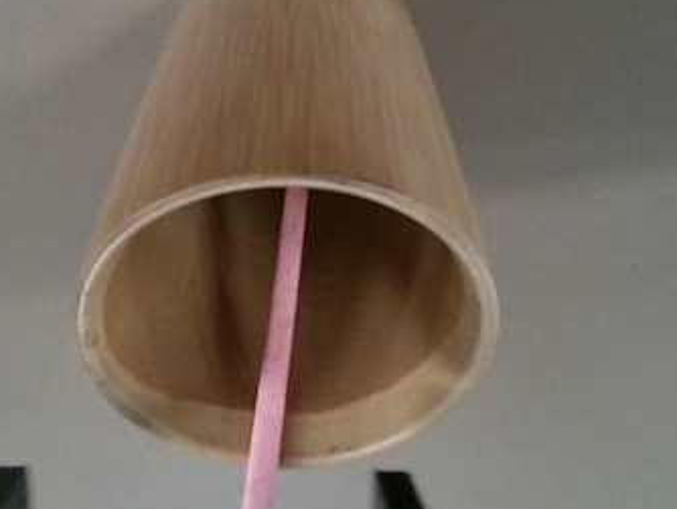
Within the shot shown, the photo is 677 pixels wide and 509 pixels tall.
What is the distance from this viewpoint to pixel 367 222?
225mm

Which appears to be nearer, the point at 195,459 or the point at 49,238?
the point at 49,238

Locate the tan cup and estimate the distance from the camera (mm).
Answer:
(303, 74), 171 mm

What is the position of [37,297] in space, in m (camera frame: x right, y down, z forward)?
(-0.128, 0.018, 0.323)

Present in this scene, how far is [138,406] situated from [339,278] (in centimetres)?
6.7

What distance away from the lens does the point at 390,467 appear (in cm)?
39.9

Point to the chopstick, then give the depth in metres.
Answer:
[268, 439], 0.179 metres

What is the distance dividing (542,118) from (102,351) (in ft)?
0.579

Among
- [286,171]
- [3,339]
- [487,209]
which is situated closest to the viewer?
[286,171]

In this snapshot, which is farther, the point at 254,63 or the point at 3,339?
the point at 3,339

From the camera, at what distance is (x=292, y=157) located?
0.480 feet

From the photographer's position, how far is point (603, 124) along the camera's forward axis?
28.1 cm

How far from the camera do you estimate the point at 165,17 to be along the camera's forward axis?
249 millimetres

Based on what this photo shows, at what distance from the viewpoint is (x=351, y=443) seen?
0.186 meters

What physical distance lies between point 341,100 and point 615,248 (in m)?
0.188

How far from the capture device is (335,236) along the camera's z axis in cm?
23.0

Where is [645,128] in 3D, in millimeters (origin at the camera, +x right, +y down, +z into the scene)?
(106, -44, 282)

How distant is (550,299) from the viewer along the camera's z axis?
1.089 ft

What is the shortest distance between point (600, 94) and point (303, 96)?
0.485 feet
